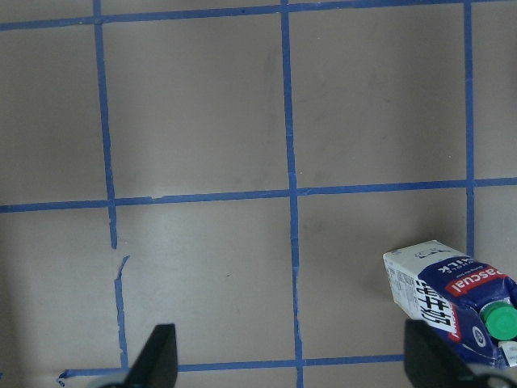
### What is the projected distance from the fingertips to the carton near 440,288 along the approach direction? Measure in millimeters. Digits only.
198

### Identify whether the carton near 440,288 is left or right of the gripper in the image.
right

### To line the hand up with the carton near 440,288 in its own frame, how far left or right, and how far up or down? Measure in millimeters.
right 162, then down 56

